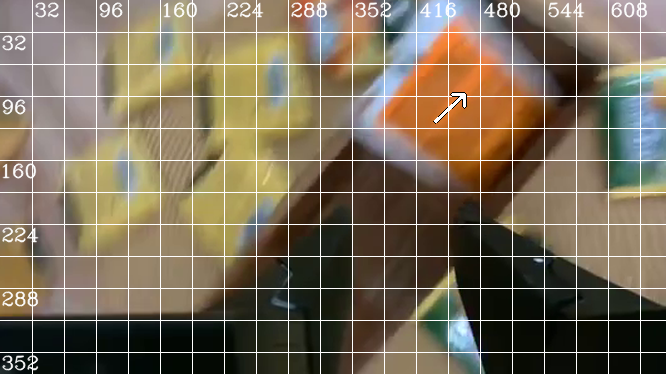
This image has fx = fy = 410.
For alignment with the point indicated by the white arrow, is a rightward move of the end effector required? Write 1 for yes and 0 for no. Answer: 1
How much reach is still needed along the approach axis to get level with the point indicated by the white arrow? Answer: 8.9 cm
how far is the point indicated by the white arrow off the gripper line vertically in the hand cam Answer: Up: 1.7 cm
